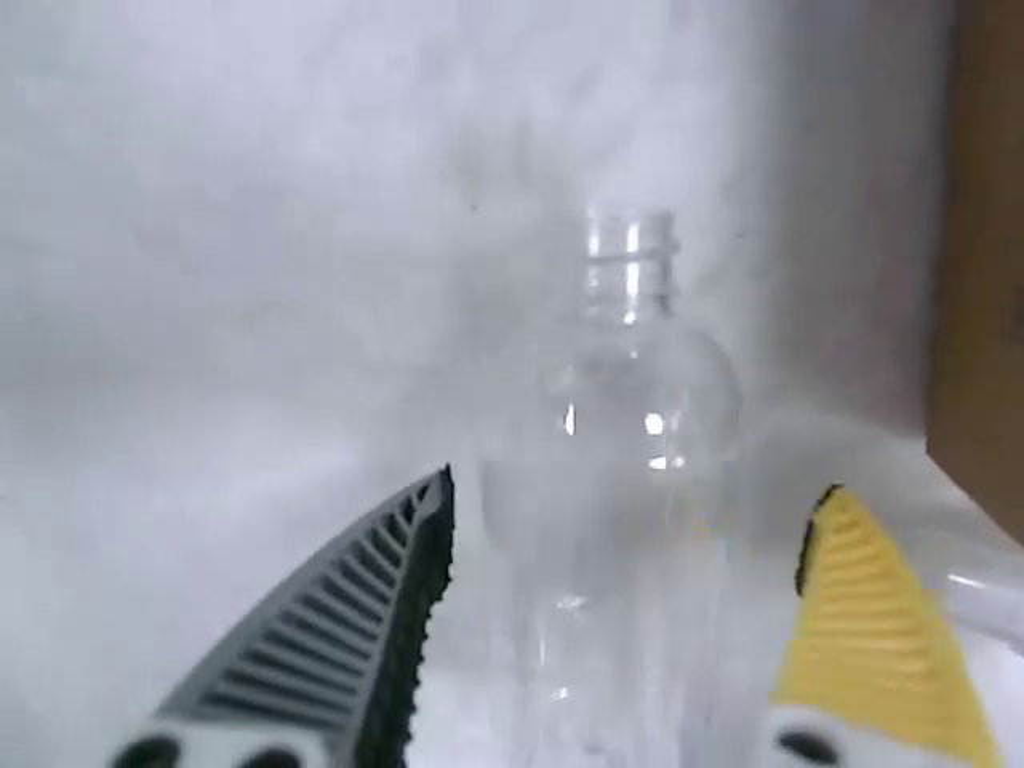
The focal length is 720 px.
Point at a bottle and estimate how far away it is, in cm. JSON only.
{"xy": [602, 488], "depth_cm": 13.3}
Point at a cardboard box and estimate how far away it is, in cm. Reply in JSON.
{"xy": [976, 408], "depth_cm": 11.5}
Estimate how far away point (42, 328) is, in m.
0.134
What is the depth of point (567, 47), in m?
0.117
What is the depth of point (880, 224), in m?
0.125
